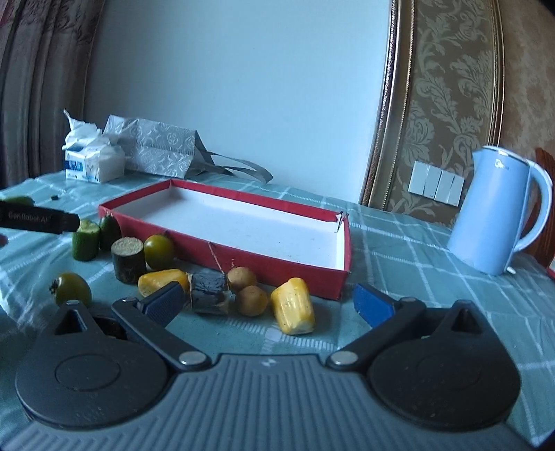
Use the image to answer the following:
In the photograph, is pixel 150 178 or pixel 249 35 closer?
pixel 150 178

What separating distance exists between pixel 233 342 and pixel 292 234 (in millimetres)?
222

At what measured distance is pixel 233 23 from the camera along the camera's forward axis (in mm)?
697

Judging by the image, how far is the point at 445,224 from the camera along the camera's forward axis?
64.9 cm

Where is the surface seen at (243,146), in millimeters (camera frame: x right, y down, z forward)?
(-80, -243, 825)

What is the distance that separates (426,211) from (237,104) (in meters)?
0.680

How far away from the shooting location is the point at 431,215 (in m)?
0.653

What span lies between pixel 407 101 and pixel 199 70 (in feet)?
2.254

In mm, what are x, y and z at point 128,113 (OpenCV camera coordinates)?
(-583, -449, 898)

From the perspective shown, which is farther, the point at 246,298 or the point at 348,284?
the point at 348,284

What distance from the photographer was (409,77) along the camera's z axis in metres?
0.551

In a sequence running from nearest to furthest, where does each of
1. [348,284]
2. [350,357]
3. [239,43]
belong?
[350,357] < [348,284] < [239,43]

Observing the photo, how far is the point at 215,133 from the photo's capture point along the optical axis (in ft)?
2.738

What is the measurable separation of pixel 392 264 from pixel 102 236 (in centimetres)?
38.6

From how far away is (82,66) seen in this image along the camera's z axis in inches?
32.26

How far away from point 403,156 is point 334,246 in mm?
438

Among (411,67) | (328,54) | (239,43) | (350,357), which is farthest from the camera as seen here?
(239,43)

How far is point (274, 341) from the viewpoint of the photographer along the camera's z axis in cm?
19.1

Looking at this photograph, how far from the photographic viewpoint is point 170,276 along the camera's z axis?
20.9 cm

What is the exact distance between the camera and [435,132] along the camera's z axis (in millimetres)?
583

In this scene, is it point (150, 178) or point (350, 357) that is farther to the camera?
point (150, 178)

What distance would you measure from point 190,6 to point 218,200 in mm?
852

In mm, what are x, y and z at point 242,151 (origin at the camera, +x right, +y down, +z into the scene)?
(-83, -230, 830)
